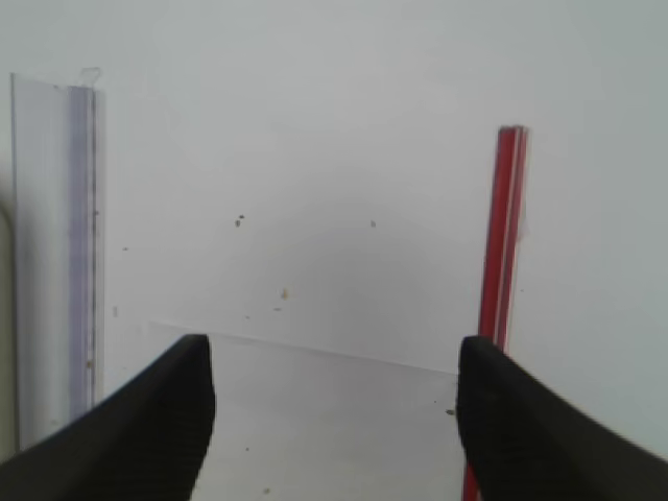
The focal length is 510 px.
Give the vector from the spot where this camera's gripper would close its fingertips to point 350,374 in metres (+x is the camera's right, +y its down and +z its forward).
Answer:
(0.006, 0.024, 0.088)

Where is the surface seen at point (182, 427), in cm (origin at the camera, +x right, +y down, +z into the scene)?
(-3.0, 3.7, 9.8)

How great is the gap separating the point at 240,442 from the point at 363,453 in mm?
51

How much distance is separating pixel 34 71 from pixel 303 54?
0.102 metres

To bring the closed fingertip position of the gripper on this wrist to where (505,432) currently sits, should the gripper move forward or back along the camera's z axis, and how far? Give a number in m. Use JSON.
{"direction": "back", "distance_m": 0.029}

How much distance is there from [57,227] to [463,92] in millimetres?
165

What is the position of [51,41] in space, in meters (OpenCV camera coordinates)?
(-0.107, -0.073, 0.193)

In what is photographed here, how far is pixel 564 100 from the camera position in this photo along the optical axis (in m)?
0.192

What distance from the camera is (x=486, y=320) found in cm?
20.3

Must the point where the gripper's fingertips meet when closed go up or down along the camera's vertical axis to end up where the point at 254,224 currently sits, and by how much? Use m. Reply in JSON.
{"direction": "up", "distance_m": 0.037}

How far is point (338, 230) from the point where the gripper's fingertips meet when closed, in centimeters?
8.8

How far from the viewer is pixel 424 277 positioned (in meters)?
0.202

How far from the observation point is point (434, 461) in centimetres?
21.1

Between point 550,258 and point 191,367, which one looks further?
point 550,258

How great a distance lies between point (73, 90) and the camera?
195mm

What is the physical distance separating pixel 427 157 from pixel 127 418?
14.5 cm

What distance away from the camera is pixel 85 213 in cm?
20.1

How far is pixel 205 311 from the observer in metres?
0.206

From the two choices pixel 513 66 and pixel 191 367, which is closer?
pixel 191 367

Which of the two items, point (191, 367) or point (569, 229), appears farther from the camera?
point (569, 229)

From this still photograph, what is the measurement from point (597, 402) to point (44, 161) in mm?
238

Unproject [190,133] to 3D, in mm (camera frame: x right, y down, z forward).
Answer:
(-56, -39, 197)

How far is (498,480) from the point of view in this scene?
0.095m

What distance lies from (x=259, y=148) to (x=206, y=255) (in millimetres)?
47

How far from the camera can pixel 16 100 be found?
196 mm
